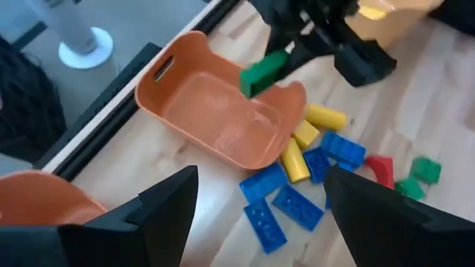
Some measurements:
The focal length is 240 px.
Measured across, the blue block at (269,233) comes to 3 cm.
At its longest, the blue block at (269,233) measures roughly 6 cm.
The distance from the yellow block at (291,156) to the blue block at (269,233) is 11 cm.
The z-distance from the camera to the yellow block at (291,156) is 35 cm.
